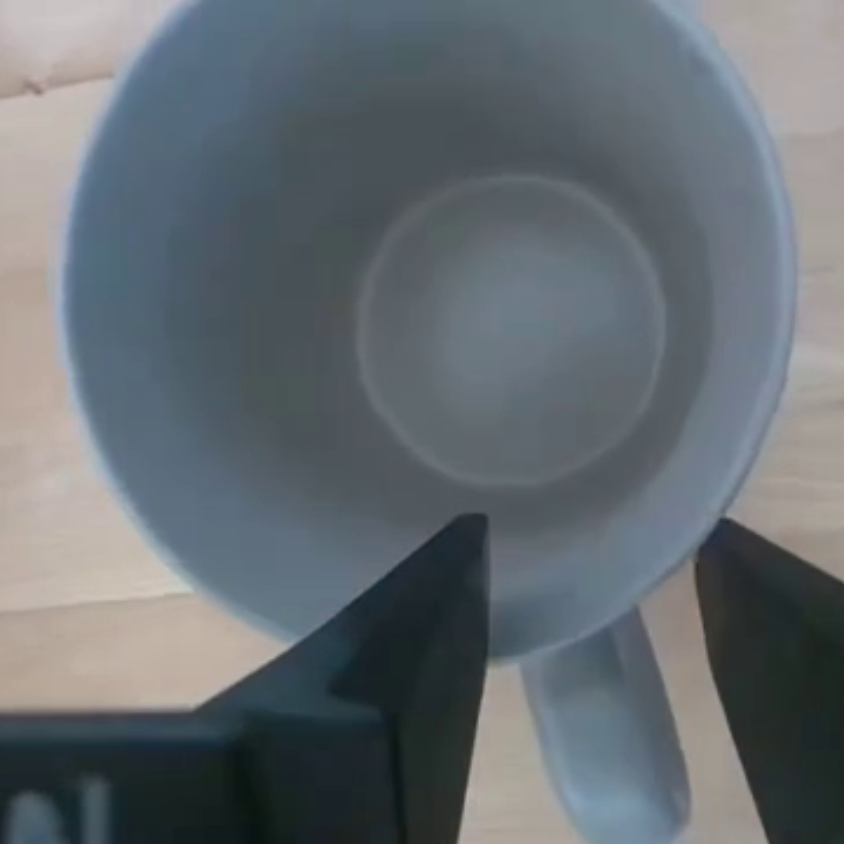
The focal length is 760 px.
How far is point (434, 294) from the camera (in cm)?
16.1
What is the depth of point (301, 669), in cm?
6.1
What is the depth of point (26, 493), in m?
0.21
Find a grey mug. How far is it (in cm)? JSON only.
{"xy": [434, 331], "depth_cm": 16.2}
